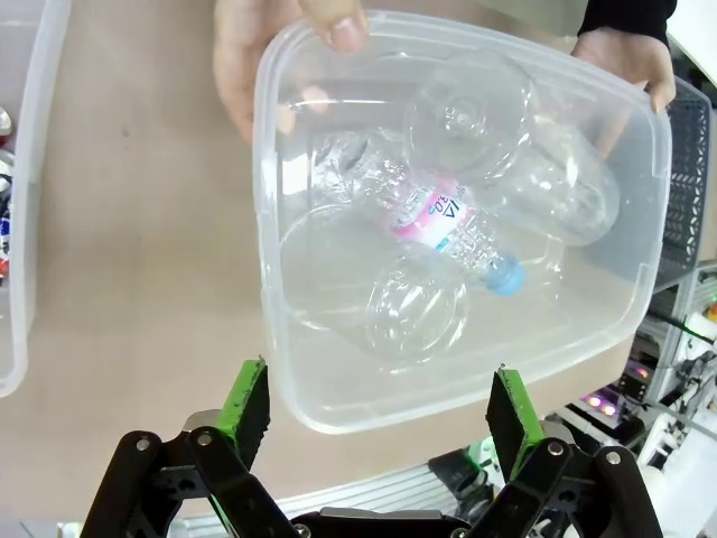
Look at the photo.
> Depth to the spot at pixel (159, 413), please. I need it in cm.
36 cm
